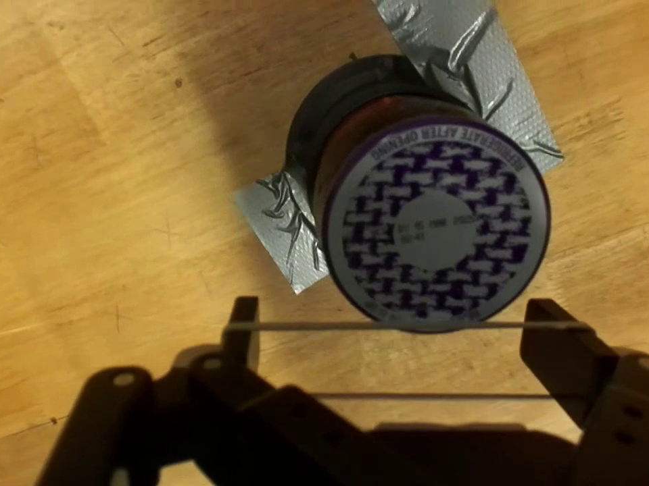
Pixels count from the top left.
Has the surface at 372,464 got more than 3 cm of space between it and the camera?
yes
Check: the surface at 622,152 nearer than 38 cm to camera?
yes
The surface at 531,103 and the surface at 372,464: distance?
23.1 cm
